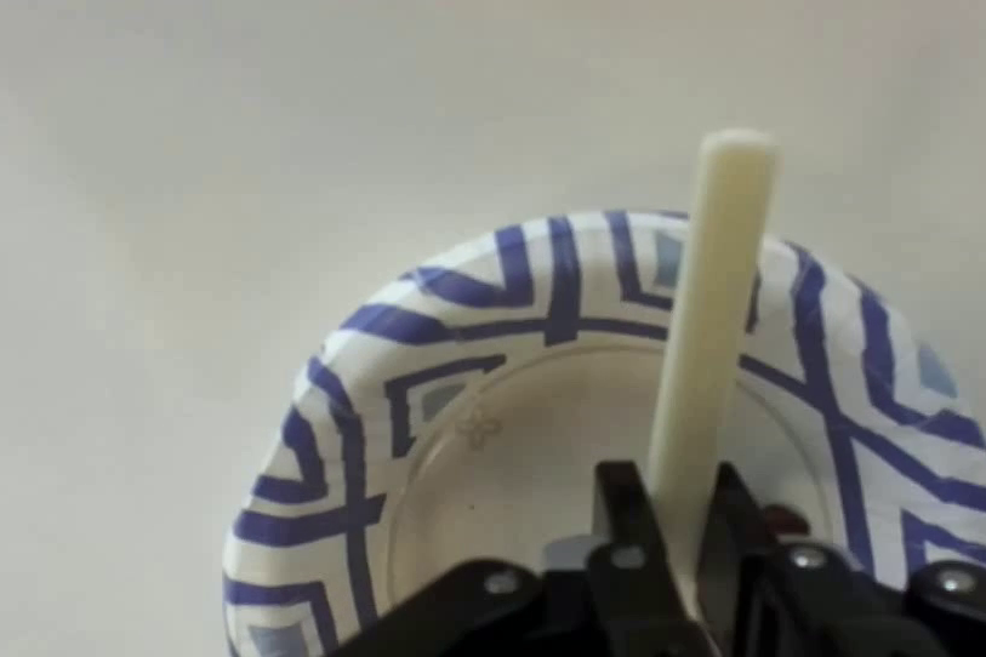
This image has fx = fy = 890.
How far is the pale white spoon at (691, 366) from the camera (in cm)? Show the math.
Actual size ≈ 1.2 cm
Edges: (664, 361), (735, 374)
Size in pixels = sqrt((735 - 664)^2 + (374 - 361)^2) = 72 px
Distance = focal length * actual size / size in pixels = 890 * 1.2 / 72 = 14.8 cm
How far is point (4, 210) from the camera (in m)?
0.191
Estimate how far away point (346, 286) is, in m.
0.195
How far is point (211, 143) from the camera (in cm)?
18.9
